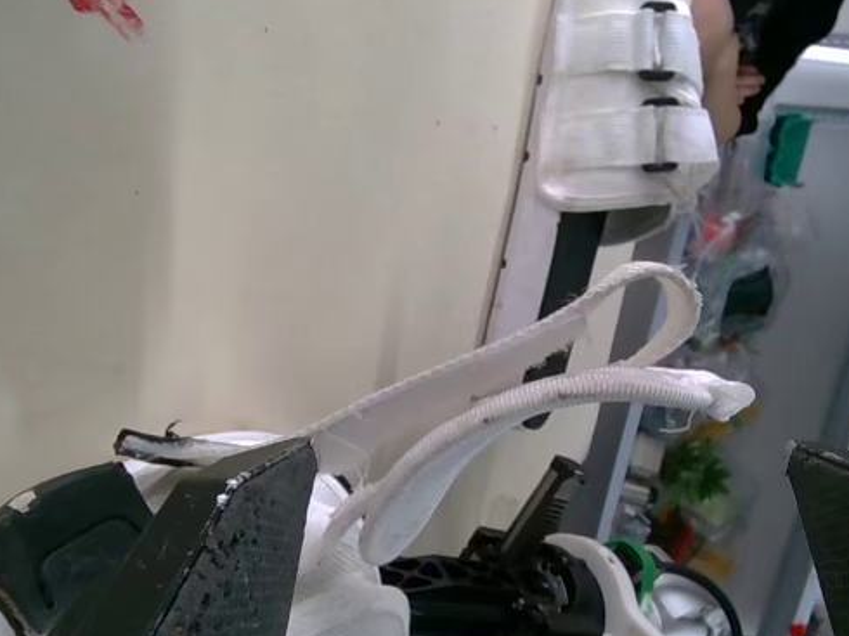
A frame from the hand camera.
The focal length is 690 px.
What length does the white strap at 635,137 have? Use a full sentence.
A ruler laid along the white strap at 635,137 would read about 65 mm.
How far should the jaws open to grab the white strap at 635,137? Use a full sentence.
The white strap at 635,137 is approximately 25 mm in width.
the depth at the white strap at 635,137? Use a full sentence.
Judging by eye, the white strap at 635,137 is 298 mm from the camera.
